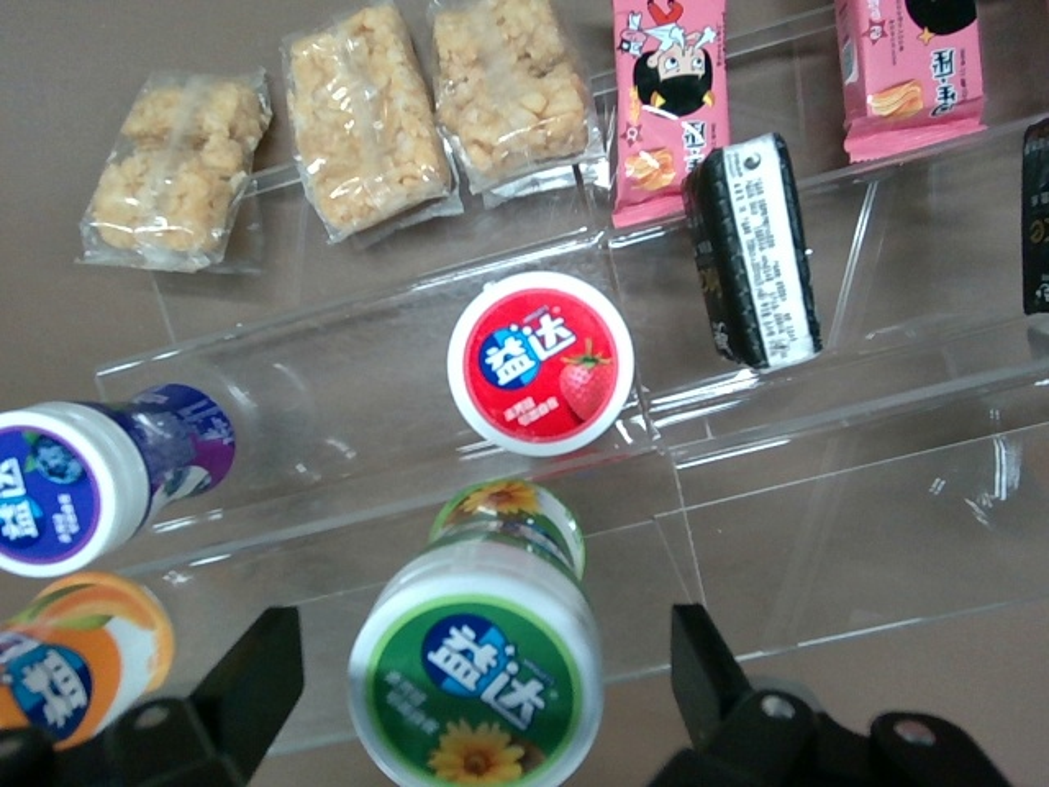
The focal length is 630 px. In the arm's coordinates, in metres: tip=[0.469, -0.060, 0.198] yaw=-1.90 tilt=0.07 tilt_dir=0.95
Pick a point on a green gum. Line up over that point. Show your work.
Green gum: pixel (474, 666)
Where the gripper would land: (492, 611)
Gap right in the picture ≈ 0.000 m
Gap up in the picture ≈ 0.000 m
Picture right, in the arm's axes = (cos(yaw), sin(yaw)) = (cos(-1.90), sin(-1.90)) = (-0.323, -0.946)
Picture up, in the arm's axes = (-sin(yaw), cos(yaw)) = (0.946, -0.323)
Move = gap right × picture right + gap up × picture up = 0.000 × (-0.323, -0.946) + 0.000 × (0.946, -0.323) = (0.000, 0.000) m
Target = tip + move = (0.469, -0.060) + (0.000, 0.000) = (0.469, -0.060) m
Length of the move = √(0.000² + 0.000²) = 0.000 m
Lined up before moving (within 0.02 m)? 0.000 < 0.02, so yes
